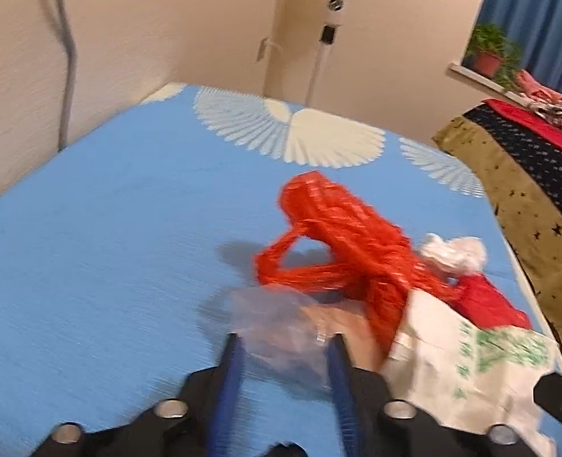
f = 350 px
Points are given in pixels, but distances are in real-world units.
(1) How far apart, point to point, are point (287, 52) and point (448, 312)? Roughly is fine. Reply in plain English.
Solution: The distance separating point (287, 52) and point (448, 312) is roughly 1.4 m.
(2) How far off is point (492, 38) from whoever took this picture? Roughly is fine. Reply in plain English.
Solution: The camera is separated from point (492, 38) by 1.3 m.
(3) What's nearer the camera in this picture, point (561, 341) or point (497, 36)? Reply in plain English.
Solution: Point (561, 341) and point (497, 36) differ in depth, and the closer of them is point (561, 341).
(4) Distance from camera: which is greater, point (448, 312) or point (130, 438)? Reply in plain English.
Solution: As for point (448, 312) and point (130, 438), the farther away is point (448, 312).
